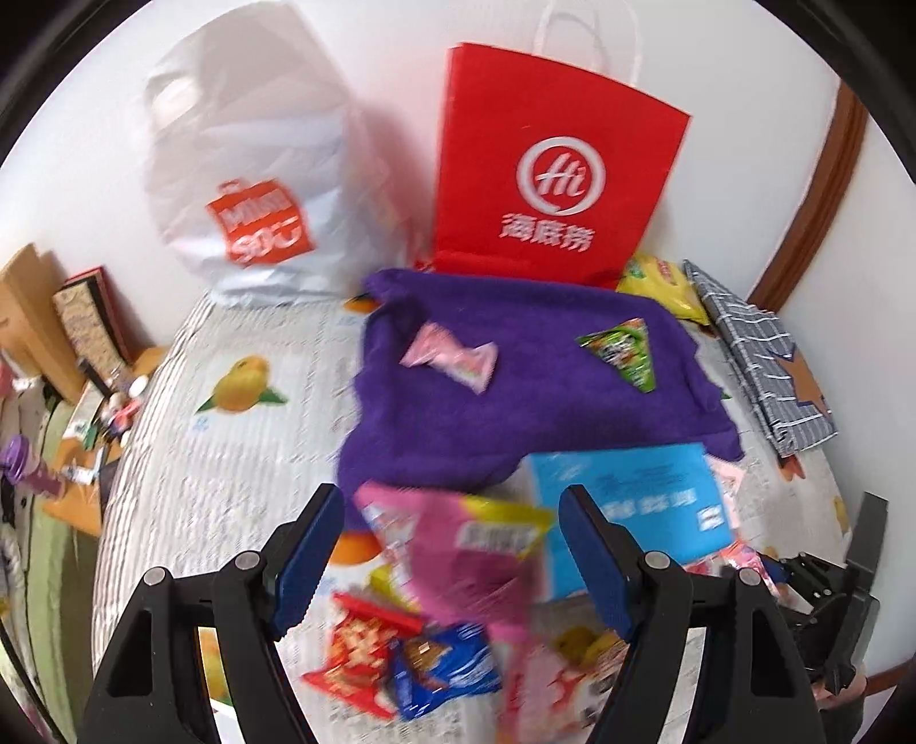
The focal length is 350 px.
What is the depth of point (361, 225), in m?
0.286
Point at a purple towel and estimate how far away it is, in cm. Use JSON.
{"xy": [424, 430], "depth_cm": 24.9}
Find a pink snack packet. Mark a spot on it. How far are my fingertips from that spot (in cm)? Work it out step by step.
Where the fingertips would meet: pixel (451, 489), depth ≈ 13.1 cm
Pink snack packet: pixel (434, 347), depth ≈ 28.7 cm
Forward = object depth − fingertip depth = 28.7 − 13.1 = 15.6 cm
Right of the fingertips ≈ -1.4 cm
Down from the fingertips ≈ -7.6 cm
Straight-line distance = √(forward² + right² + down²) = √(15.6² + (-1.4)² + (-7.6)²) = 17.4 cm
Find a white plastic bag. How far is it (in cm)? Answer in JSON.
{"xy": [265, 179], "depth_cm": 21.1}
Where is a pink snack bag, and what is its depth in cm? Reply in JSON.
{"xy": [456, 551], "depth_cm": 15.7}
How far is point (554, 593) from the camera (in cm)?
15.7
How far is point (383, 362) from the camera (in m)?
0.262
